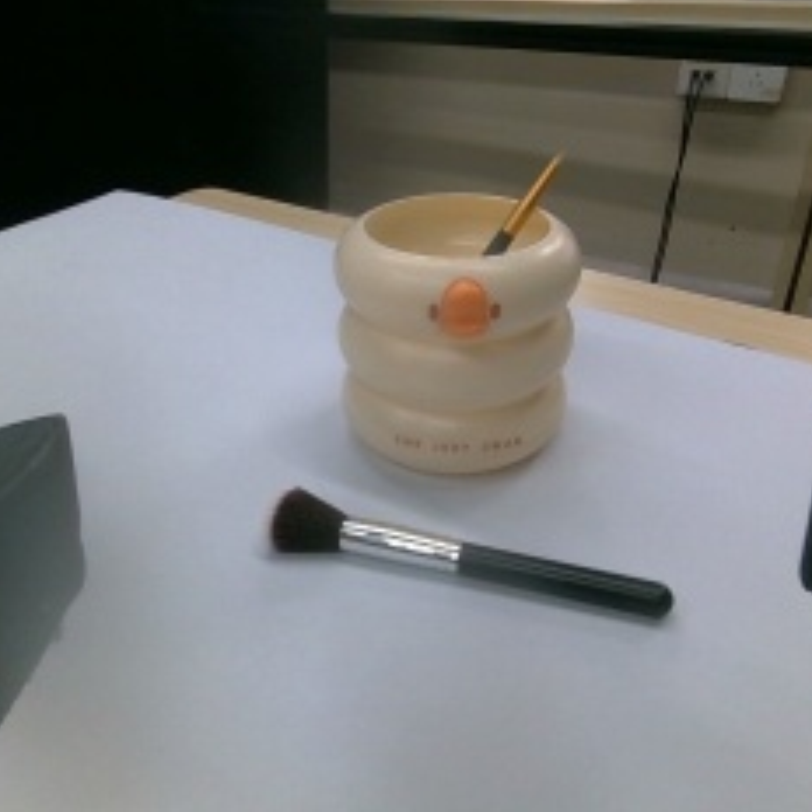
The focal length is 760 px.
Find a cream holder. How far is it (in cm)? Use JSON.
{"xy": [453, 327], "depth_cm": 28.2}
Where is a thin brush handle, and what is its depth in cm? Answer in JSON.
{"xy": [603, 589], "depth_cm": 26.3}
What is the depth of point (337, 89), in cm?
179.3
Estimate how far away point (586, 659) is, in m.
0.249
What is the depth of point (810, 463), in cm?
33.0
